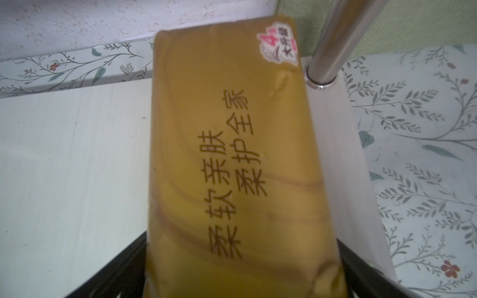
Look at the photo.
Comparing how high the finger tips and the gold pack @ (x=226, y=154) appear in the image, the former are lower.
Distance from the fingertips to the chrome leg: 13.9 cm.
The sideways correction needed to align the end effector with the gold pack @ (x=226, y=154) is 0.4 cm left.
